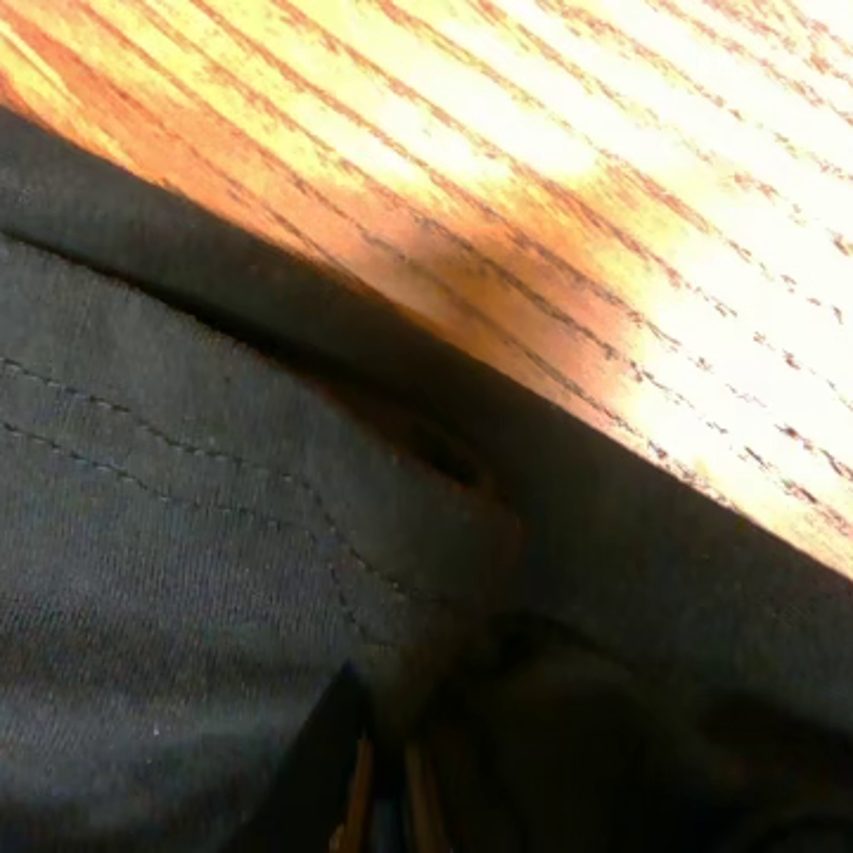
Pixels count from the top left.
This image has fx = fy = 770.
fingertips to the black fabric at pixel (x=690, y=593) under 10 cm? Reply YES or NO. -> YES.
